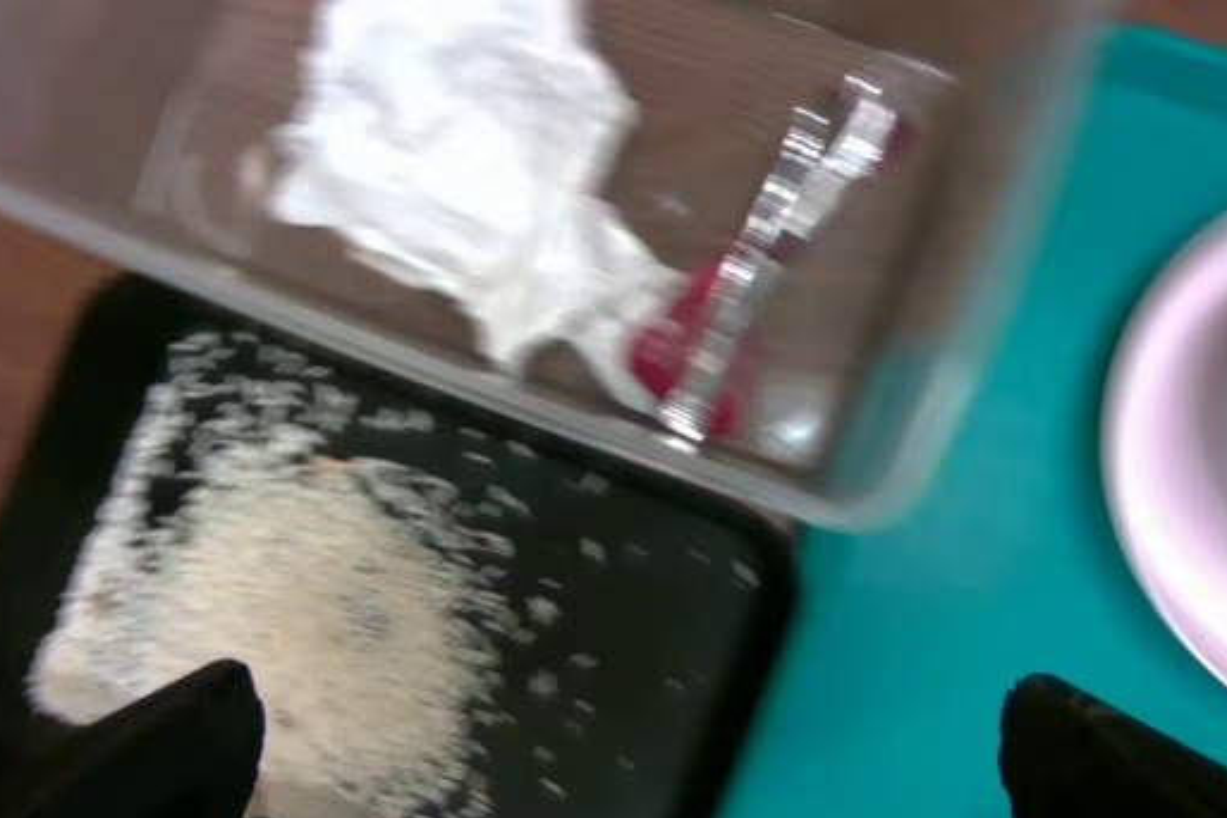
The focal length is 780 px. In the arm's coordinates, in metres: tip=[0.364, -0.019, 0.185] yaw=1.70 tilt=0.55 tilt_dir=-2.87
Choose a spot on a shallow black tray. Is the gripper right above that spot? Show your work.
Shallow black tray: at (678, 632)
Spot straight below the gripper: (679, 569)
Error right in the image: about -0.001 m
Error up in the image: about -0.023 m
Image right, in the arm's axes = (cos(yaw), sin(yaw)) = (cos(1.70), sin(1.70)) = (-0.129, 0.992)
Image up, in the arm's axes = (-sin(yaw), cos(yaw)) = (-0.992, -0.129)
Move = error right * image right + error up * image up = -0.001 * (-0.129, 0.992) + (-0.023) * (-0.992, -0.129) = (0.023, 0.002) m
Target = tip + move = (0.364, -0.019) + (0.023, 0.002) = (0.387, -0.017) m
Length of the move = sqrt(0.023^2 + 0.002^2) = 0.023 m
Lined up (within 0.02 m)? 0.023 >= 0.02, so no
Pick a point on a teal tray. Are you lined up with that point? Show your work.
Teal tray: at (960, 601)
Spot straight below the gripper: (679, 569)
Error right in the image: about 0.099 m
Error up in the image: about -0.010 m
Image right, in the arm's axes = (cos(yaw), sin(yaw)) = (cos(1.70), sin(1.70)) = (-0.129, 0.992)
Image up, in the arm's axes = (-sin(yaw), cos(yaw)) = (-0.992, -0.129)
Move = error right * image right + error up * image up = 0.099 * (-0.129, 0.992) + (-0.010) * (-0.992, -0.129) = (-0.003, 0.099) m
Target = tip + move = (0.364, -0.019) + (-0.003, 0.099) = (0.361, 0.080) m
Length of the move = sqrt((-0.003)^2 + 0.099^2) = 0.099 m
Lined up (within 0.02 m)? 0.099 >= 0.02, so no
